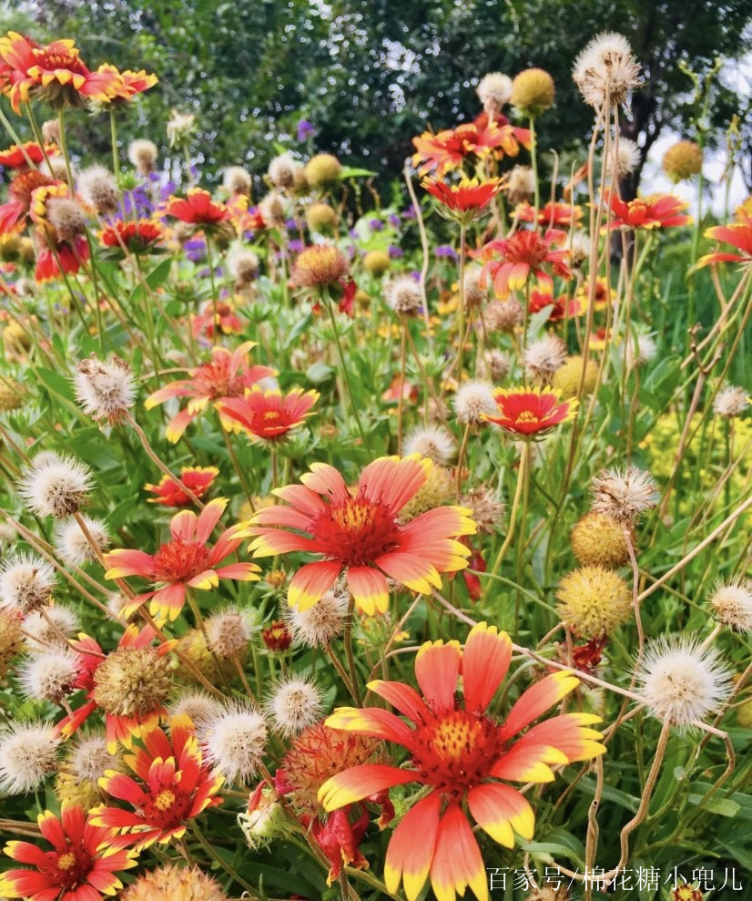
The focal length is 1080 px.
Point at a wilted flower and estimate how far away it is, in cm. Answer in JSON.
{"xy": [594, 601], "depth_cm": 33.8}
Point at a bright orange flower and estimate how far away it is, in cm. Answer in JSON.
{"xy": [362, 532], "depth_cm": 31.8}
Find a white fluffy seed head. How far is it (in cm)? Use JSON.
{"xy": [683, 680], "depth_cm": 27.6}
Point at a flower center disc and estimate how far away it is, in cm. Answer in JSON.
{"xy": [455, 751], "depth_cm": 28.7}
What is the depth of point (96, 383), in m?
0.378
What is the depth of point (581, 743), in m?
0.269
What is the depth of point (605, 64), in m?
0.409
